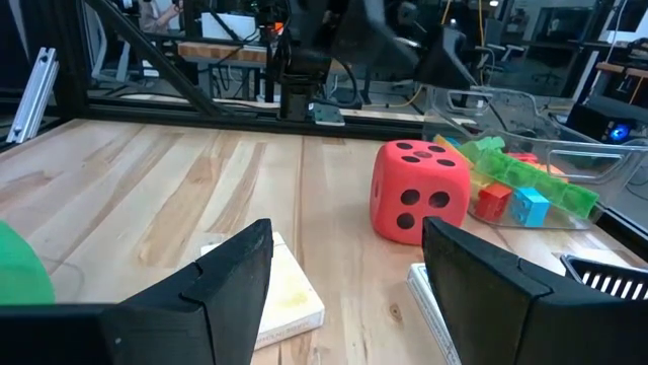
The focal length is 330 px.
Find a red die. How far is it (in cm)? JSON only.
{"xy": [420, 191], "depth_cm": 29.0}
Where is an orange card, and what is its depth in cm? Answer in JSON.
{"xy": [285, 295], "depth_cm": 22.9}
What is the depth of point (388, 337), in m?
0.23
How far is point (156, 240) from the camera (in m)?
0.29
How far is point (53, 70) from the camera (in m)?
0.48
